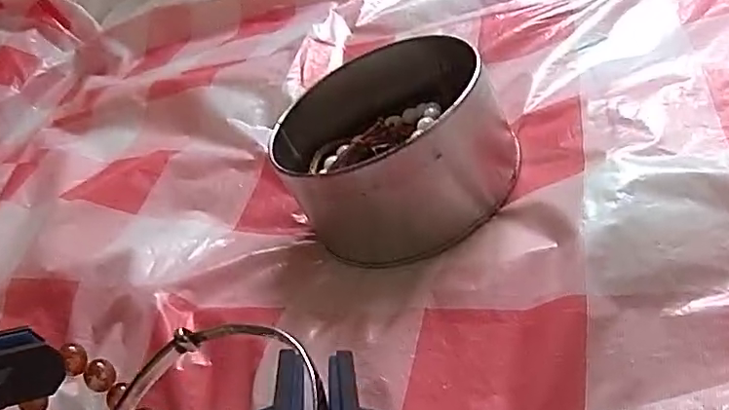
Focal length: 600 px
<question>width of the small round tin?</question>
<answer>Roughly 86 mm</answer>
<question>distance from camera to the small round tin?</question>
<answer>Roughly 215 mm</answer>
